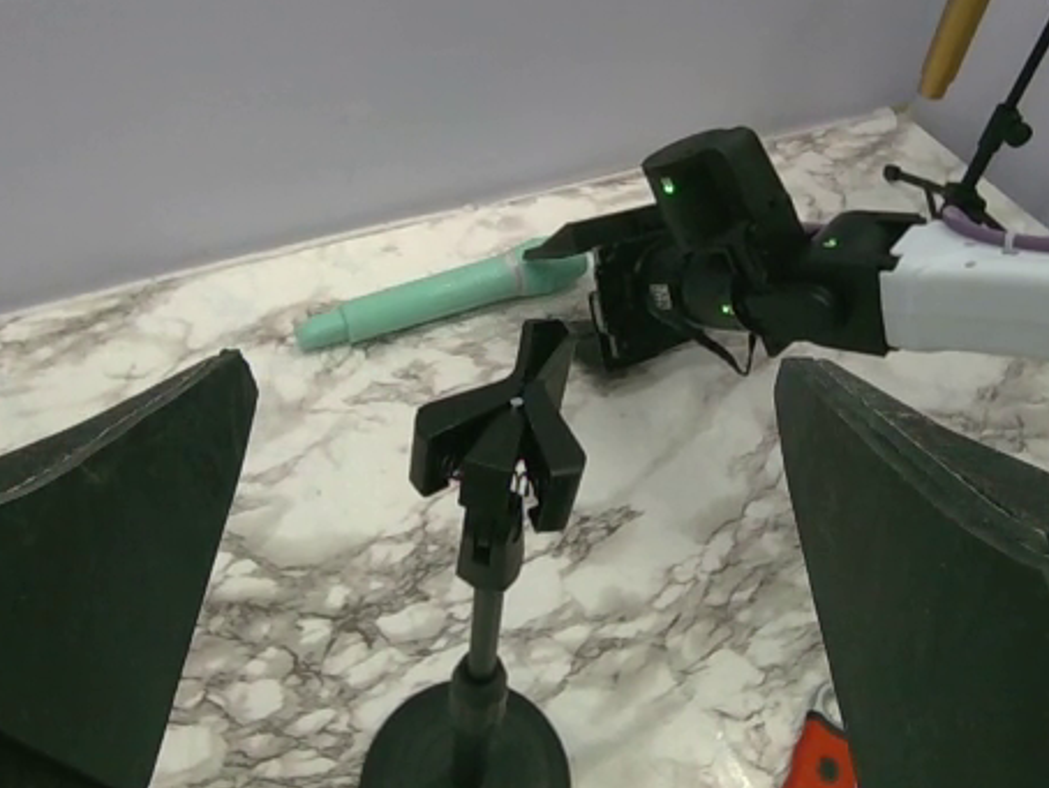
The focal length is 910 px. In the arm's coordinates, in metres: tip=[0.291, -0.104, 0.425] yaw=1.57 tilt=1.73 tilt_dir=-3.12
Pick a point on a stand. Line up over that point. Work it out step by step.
Stand: pixel (467, 745)
Where the gripper would land: below the picture
Gap right in the picture: about 0.001 m
Gap up in the picture: about 0.068 m
Picture right, in the arm's axes = (cos(yaw), sin(yaw)) = (cos(1.57), sin(1.57)) = (0.001, 1.000)
Picture up, in the arm's axes = (-sin(yaw), cos(yaw)) = (-1.000, 0.001)
Move = gap right * picture right + gap up * picture up = 0.001 * (0.001, 1.000) + 0.068 * (-1.000, 0.001) = (-0.068, 0.001) m
Target = tip + move = (0.291, -0.104) + (-0.068, 0.001) = (0.223, -0.103) m
Distance to move = sqrt((-0.068)^2 + 0.001^2) = 0.068 m
Lined up to begin with (within 0.02 m)? 0.068 >= 0.02, so no
